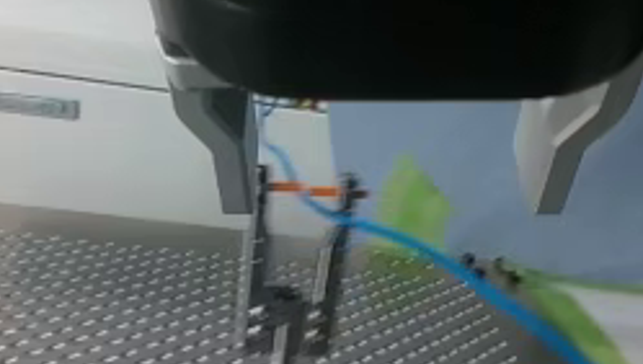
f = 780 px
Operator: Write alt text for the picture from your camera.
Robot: A robot gripper hovers over a perforated metal surface with two dark posts and a blue cable.
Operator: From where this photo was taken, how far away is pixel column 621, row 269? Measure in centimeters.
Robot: 79.0
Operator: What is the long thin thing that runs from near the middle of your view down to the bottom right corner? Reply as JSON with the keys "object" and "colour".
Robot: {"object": "cable", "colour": "blue"}
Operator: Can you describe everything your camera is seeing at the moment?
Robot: Two grey gripper fingers hang down from a dark body at the top of the view. Below them is a metal surface covered in rows of holes, with two dark upright posts joined by an orange strip and a blue cable running past them. Behind are a white panel and a blue-grey surface with pieces of green tape.
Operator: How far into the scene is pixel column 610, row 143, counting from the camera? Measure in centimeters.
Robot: 100.0
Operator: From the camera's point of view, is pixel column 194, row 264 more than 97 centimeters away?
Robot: No
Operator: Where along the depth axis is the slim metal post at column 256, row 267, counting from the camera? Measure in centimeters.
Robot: 25.2
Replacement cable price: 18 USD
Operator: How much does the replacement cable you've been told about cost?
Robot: 18 USD
